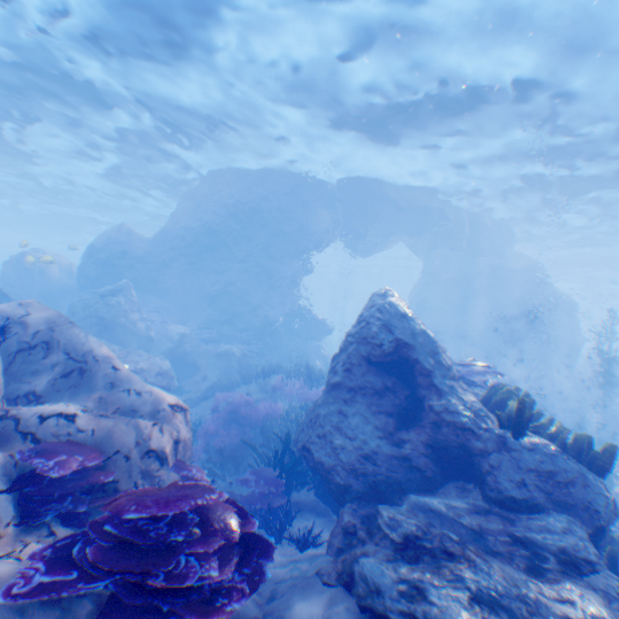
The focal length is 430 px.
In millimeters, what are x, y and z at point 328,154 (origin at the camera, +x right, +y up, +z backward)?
(959, 8019, -21338)

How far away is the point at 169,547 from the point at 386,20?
1334 centimetres

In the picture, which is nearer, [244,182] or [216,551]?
[216,551]

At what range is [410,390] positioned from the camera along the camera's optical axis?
25.5 ft

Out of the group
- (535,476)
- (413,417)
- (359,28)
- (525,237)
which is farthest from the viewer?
(525,237)

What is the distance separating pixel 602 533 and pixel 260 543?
15.0 ft

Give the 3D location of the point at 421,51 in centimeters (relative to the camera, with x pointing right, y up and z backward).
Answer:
(348, 811, -1285)

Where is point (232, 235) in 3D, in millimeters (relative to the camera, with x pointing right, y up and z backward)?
(-4453, 4347, -23906)

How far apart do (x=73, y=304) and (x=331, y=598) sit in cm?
1660

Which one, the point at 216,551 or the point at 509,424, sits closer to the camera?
the point at 216,551

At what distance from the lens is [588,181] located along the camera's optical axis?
2222 cm

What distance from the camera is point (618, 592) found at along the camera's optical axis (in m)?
5.85

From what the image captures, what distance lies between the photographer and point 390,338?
776 cm

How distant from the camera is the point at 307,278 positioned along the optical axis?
248ft

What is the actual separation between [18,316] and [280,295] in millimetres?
17458

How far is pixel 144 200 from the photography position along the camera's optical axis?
3332 cm

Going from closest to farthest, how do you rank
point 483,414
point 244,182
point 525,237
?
1. point 483,414
2. point 244,182
3. point 525,237

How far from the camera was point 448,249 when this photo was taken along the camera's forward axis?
31.2 m

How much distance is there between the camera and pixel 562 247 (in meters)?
36.4

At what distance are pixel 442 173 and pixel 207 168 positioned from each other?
1340 centimetres

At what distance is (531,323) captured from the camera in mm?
28513

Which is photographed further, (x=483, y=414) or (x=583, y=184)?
(x=583, y=184)

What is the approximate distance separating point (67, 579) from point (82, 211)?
42954mm
